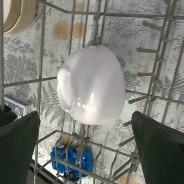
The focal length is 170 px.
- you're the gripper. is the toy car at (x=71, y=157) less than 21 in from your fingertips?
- yes
